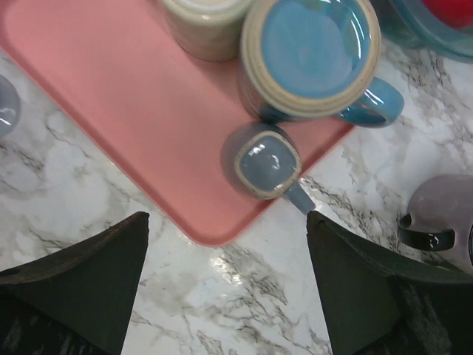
Which way should the pink tray at (160, 109) slide to get farther from the centre of the photo, left or right?
(1) left
(2) right
1
Is the pink tray at (160, 109)'s pixel x-coordinate less than half the image width?
(1) yes
(2) no
1
Which way should the mug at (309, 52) slide to reach the nearer side edge of the photo, left or right?
(1) right
(2) left
1
A card covers exactly one half of the image, right or left. Which half must it be if the mug is showing?
(1) right
(2) left
2
